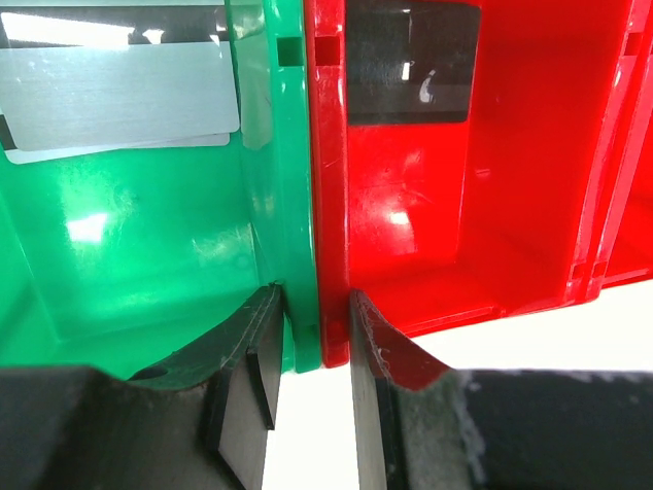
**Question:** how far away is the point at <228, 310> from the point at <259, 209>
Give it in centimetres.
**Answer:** 6.9 cm.

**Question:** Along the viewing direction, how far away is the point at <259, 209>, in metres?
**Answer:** 0.163 m.

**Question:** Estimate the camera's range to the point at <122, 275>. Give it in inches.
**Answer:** 7.3 in.

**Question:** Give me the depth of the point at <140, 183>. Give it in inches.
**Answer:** 6.8 in.

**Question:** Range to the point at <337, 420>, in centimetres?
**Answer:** 27.5 cm.

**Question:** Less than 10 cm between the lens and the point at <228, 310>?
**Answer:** No.

